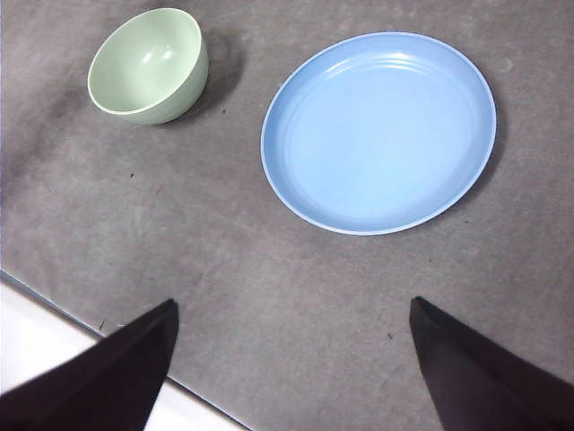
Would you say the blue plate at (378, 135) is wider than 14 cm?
yes
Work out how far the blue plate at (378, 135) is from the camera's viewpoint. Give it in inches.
approx. 14.7 in
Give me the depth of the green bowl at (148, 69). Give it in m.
approx. 0.473 m
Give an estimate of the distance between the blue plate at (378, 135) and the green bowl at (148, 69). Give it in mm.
approx. 283 mm
